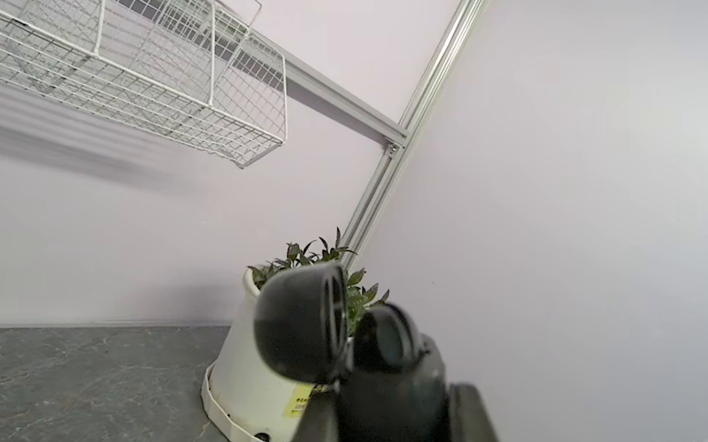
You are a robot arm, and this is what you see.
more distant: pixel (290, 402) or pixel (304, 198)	pixel (304, 198)
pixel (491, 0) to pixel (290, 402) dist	77.0 centimetres
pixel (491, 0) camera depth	92.1 centimetres
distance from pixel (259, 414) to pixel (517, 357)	43.0 centimetres
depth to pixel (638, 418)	71.3 centimetres
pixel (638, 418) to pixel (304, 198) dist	58.6 centimetres
